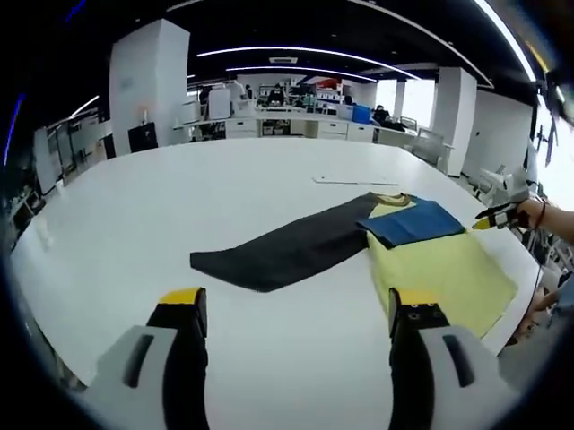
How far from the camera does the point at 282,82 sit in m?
5.415

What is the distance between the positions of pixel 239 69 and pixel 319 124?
4.929 m

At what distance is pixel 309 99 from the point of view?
5.108 metres

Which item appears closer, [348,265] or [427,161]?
[348,265]

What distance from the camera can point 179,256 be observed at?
11.18 inches

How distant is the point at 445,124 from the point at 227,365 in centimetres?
484.4

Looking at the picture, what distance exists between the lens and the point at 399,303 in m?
0.080

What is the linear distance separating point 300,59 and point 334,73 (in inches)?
54.14

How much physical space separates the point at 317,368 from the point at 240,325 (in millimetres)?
105

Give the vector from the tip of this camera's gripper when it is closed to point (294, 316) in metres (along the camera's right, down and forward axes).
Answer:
(0.001, 0.081, 0.087)

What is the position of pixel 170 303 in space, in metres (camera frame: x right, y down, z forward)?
(-0.068, 0.050, 0.078)

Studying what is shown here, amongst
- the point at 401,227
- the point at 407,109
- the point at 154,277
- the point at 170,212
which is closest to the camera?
the point at 154,277

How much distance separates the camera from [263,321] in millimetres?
204

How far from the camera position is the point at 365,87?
5.449 metres

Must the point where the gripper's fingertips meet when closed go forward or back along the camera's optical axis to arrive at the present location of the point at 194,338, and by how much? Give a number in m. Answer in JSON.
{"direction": "back", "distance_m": 0.061}

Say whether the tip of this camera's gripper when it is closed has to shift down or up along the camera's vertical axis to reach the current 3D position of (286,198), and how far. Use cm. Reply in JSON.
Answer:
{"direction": "up", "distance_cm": 8.3}

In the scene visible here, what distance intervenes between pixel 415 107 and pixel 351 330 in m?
6.027

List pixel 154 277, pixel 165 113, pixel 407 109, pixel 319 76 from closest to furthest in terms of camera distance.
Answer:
1. pixel 154 277
2. pixel 165 113
3. pixel 407 109
4. pixel 319 76

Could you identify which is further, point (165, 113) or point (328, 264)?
point (165, 113)

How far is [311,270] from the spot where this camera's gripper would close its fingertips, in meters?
0.160

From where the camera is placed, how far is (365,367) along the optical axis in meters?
0.148

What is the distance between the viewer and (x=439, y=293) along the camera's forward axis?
0.219m

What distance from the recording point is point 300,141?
0.966 m

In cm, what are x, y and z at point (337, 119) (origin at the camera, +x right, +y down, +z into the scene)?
(59.0, -130.1, 240.4)

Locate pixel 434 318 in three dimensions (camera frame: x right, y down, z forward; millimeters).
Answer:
(65, 50, 60)

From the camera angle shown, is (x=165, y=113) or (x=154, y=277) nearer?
(x=154, y=277)

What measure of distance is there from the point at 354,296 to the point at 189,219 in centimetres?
36.5
